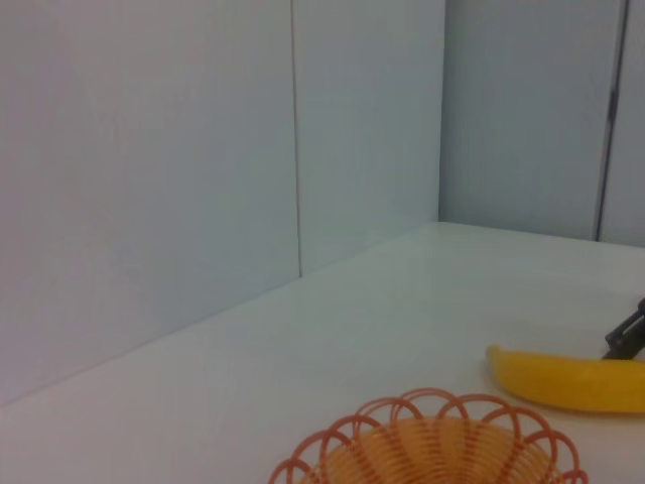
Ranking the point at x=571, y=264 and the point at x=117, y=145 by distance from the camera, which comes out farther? point at x=571, y=264
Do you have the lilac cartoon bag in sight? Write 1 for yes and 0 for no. 0
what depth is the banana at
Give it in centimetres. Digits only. 47.3
